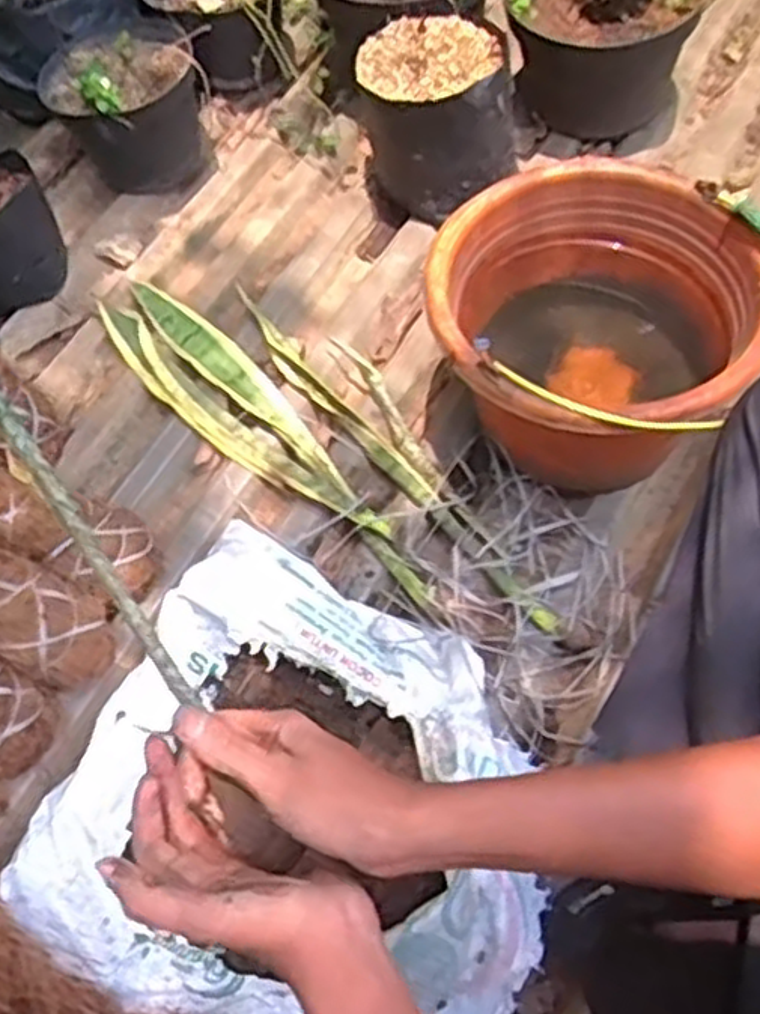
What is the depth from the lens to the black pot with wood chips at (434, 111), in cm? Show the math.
Opposite edges: (435, 15), (437, 227)
Real size across the line of sight ≈ 22.8 cm
Apparent size = √((437 - 435)² + (227 - 15)²) = 212 px
Focal length ≈ 950 px
Distance = focal length · real size / apparent size = 950 · 22.8 / 212 = 102.2 cm
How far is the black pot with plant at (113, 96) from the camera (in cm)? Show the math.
Opposite edges: (133, 20), (132, 195)
Real size across the line of sight ≈ 20.0 cm
Apparent size = √((133 - 132)² + (195 - 20)²) = 175 px
Distance = focal length · real size / apparent size = 950 · 20.0 / 175 = 108.6 cm
